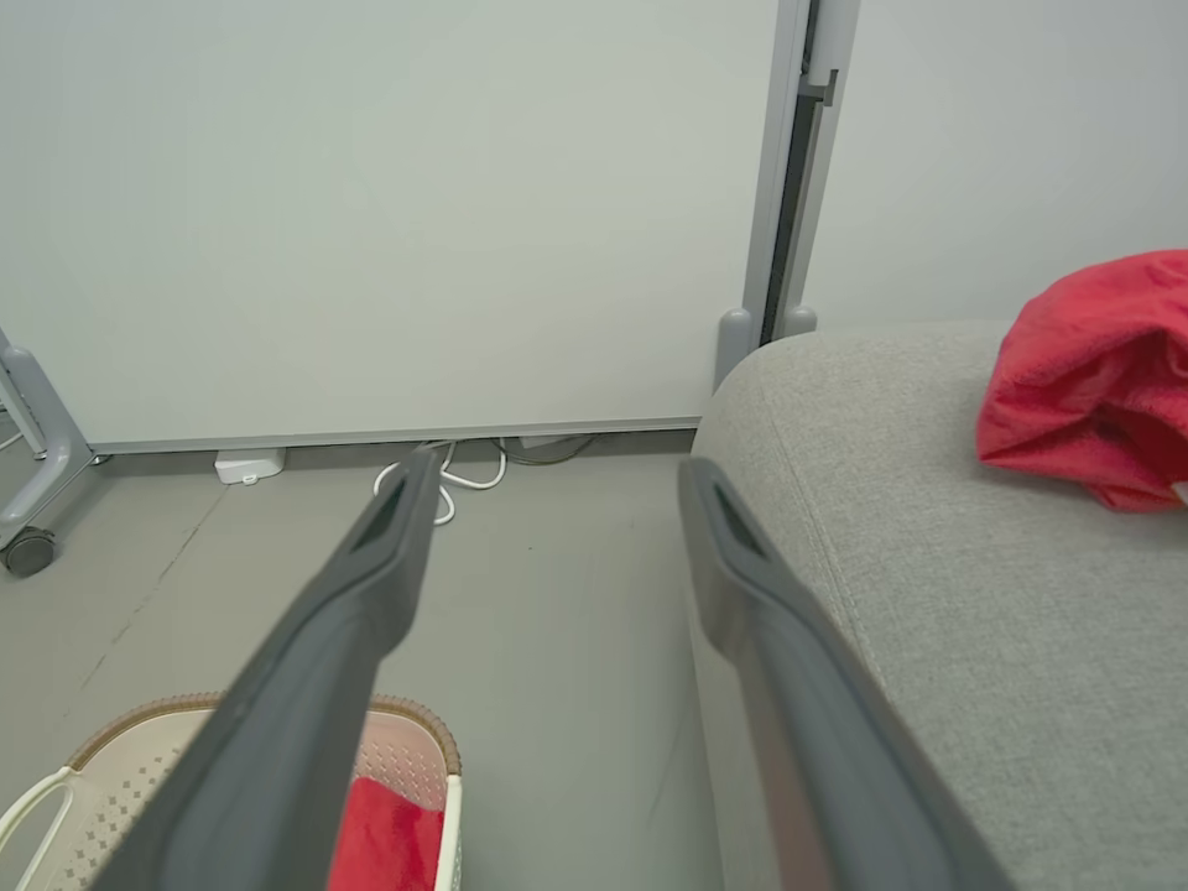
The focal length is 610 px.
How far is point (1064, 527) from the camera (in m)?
0.269
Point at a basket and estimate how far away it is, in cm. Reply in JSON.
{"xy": [98, 779], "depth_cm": 42.5}
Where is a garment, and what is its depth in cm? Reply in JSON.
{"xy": [1162, 373], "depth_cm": 24.1}
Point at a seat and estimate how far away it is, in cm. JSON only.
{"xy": [1015, 644], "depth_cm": 23.3}
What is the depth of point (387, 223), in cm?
69.0
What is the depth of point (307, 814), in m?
0.060
